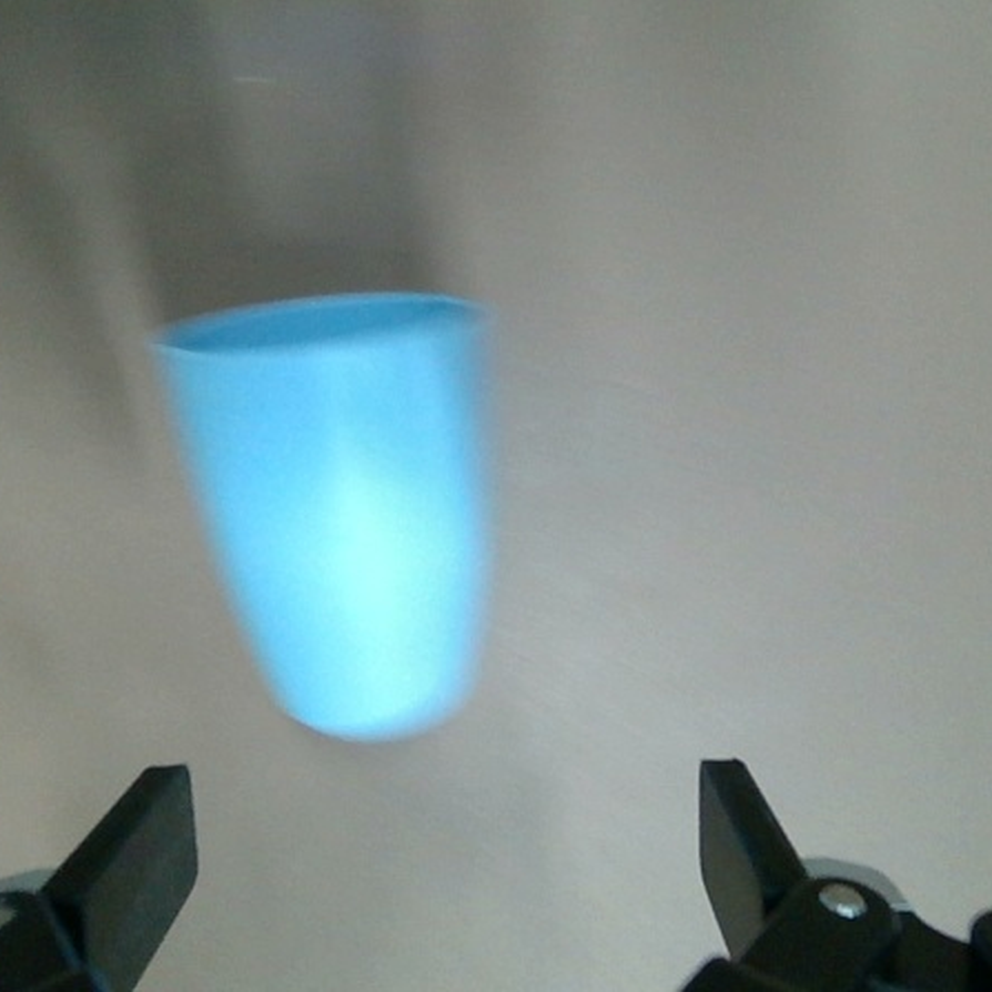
From the hand's current position, the cup at pixel (x=338, y=507) is to the left.
Going by the hand-eye camera, the hand must shift toward the cup at pixel (x=338, y=507) up.
